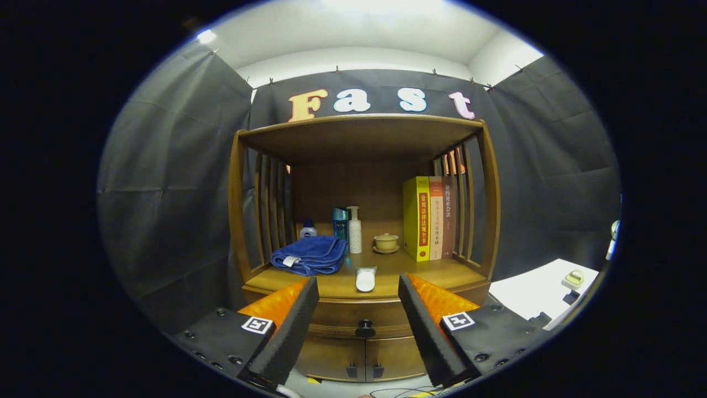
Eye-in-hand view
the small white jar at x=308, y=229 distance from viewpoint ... 61.6 cm
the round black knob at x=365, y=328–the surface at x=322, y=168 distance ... 60.0 cm
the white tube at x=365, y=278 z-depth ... 31.8 cm
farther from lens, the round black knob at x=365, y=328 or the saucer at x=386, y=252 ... The saucer
